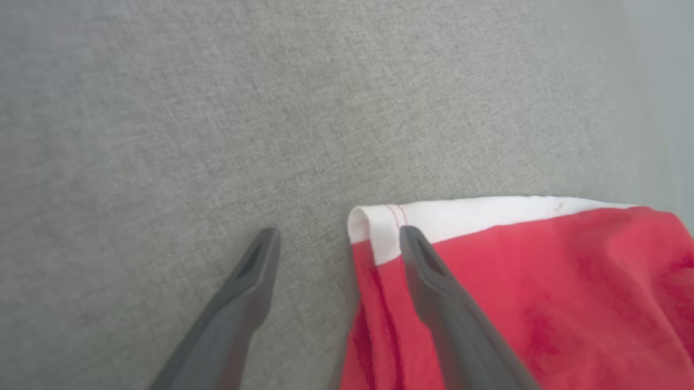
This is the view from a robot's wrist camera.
Q1. Checking: how far is the spot at pixel (567, 376) from my camera right now in inches? Just the number.
A1. 4

Q2. Estimate the camera's range to the spot at pixel (294, 24). Answer in inches. Just the number.
A2. 5

Q3. What distance is there between the spot at pixel (309, 39) and the spot at pixel (501, 160) in inches? Just the number.
A3. 5

Q4. Give the depth of the spot at pixel (426, 376) relative to the camera. Answer in inches. Just the number.
A4. 4

Q5. Estimate the depth separation of the spot at pixel (544, 128) relative to the spot at pixel (79, 318). Answer in inches. Just the number.
A5. 6

Q6. what is the distance from camera to the spot at pixel (501, 160) minus the distance to the spot at pixel (309, 39)
Answer in inches. Just the number.
A6. 2

